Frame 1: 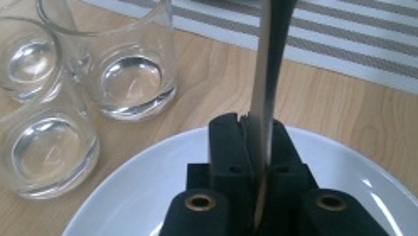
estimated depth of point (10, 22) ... 18.9 cm
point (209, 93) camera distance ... 26.2 cm
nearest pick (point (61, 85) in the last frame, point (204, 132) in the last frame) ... point (61, 85) in the last frame
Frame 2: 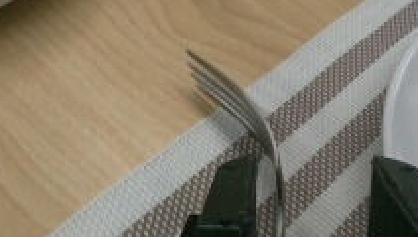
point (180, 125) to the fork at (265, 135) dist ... 3.2 cm
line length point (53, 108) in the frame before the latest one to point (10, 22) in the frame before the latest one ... 5.8 cm
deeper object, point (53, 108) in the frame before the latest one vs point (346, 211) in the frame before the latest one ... point (53, 108) in the frame before the latest one
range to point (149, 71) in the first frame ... 21.8 cm
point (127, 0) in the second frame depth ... 19.5 cm
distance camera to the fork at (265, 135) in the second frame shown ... 13.9 cm
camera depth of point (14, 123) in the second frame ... 15.6 cm
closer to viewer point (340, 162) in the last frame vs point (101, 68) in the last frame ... point (340, 162) in the last frame
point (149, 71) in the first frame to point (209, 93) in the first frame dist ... 5.8 cm
